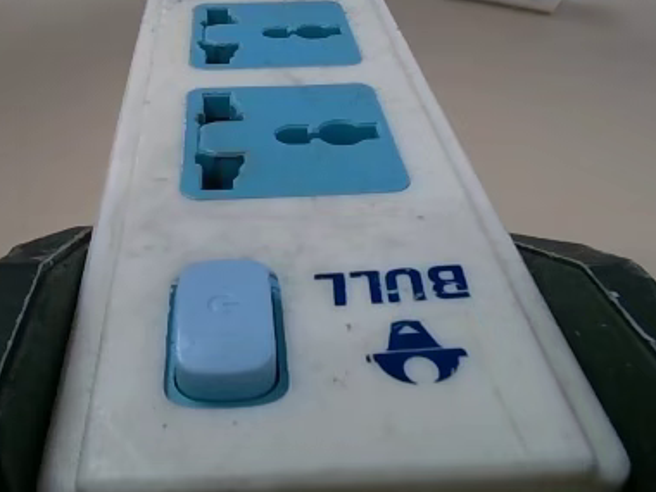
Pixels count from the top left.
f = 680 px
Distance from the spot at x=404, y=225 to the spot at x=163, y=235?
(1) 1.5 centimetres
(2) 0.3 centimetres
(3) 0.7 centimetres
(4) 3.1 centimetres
4
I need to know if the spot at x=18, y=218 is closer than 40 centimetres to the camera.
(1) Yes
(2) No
1
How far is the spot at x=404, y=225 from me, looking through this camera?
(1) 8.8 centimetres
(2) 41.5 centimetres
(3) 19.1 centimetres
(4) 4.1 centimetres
1
